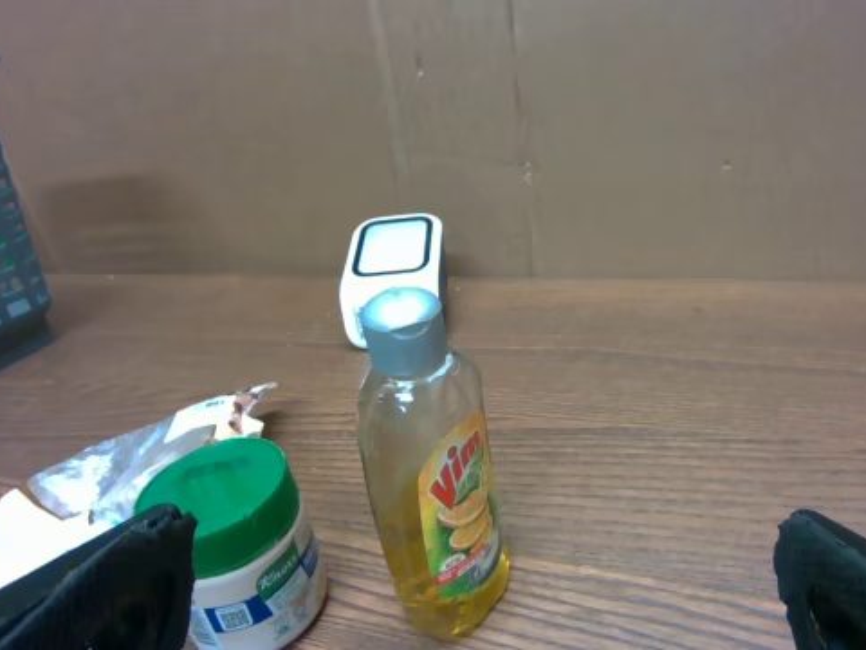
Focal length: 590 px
Suppose the jar is pushed on its right side, camera view. Does it slide toward the bottle at column 424, row 452? -> No.
Putting the bottle at column 424, row 452 and the jar in a lunchbox without changing their sideways order in the image, on which side does the bottle at column 424, row 452 end up: left or right? -> Right.
